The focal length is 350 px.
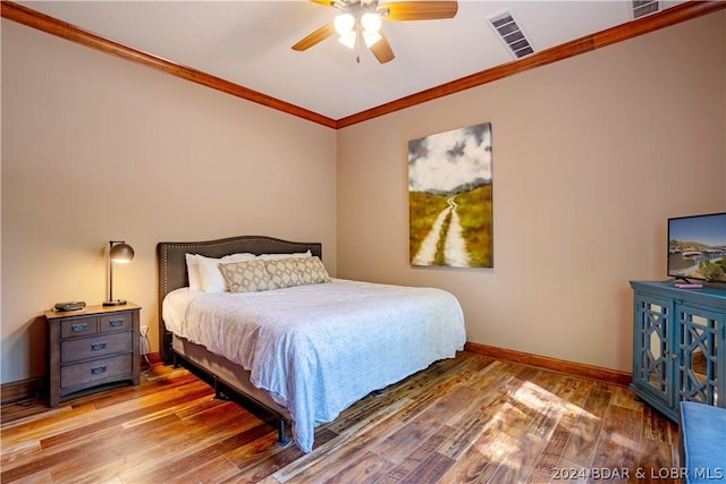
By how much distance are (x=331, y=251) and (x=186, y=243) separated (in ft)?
6.73

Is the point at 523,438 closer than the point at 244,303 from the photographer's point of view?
Yes

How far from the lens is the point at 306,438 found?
1872mm

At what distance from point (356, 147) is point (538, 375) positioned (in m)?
3.48

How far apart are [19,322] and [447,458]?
3.24m

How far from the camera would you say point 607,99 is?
2951mm

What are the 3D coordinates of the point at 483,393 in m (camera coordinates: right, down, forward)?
(0.95, 1.20, 2.75)

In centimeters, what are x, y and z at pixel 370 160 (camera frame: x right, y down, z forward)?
(10, -110, 470)

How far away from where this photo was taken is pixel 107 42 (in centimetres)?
304

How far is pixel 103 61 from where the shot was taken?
307 cm

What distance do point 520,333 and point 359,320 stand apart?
199cm

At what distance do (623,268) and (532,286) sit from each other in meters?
0.74

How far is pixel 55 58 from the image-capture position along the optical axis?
284 cm

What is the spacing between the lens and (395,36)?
116 inches

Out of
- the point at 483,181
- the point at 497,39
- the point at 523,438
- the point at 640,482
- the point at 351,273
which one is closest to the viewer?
the point at 640,482

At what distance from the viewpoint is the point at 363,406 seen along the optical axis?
2.56 meters

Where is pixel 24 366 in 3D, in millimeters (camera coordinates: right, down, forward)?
(-2616, 964, 2693)

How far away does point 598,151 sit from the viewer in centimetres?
299

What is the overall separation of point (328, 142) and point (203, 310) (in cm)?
315

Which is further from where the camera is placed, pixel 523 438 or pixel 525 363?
pixel 525 363

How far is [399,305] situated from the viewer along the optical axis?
2688 mm

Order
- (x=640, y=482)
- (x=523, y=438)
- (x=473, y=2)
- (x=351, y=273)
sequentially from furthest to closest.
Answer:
(x=351, y=273), (x=473, y=2), (x=523, y=438), (x=640, y=482)

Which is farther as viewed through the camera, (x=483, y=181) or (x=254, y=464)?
(x=483, y=181)
